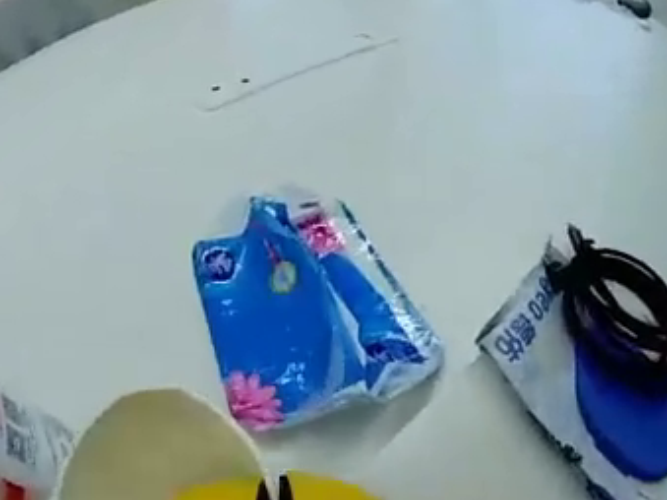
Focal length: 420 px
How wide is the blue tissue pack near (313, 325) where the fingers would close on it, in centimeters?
Approx. 11 cm
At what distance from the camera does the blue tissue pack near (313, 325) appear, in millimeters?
Approx. 204 mm
